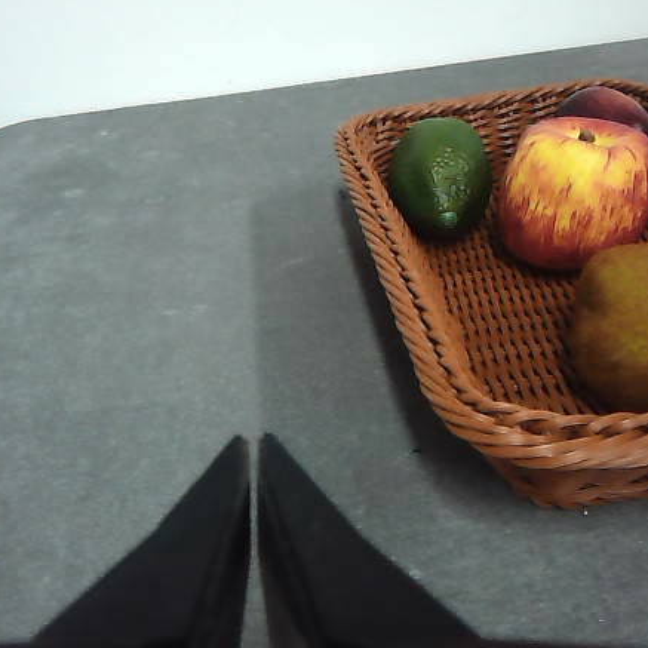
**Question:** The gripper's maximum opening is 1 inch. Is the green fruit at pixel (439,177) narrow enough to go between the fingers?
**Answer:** No

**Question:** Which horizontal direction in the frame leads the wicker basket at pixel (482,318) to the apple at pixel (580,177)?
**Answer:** Right

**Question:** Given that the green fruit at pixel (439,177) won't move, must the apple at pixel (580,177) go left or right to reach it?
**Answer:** Left

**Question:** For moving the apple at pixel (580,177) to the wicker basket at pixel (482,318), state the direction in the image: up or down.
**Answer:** Down

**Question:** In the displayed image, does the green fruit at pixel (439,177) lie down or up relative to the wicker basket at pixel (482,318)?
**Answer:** Up

